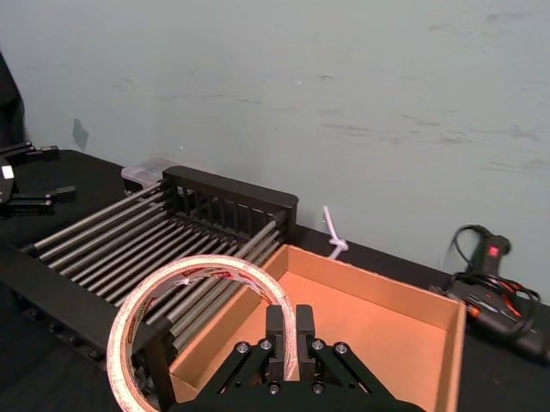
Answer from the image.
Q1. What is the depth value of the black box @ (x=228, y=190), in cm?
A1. 43.6 cm

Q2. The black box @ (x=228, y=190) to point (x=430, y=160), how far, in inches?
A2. 9.7 in

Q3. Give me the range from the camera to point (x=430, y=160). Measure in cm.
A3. 38.7 cm

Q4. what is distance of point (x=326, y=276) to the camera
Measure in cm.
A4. 39.8 cm

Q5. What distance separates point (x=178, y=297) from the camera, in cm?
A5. 37.0 cm

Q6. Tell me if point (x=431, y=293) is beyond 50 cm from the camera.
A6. no

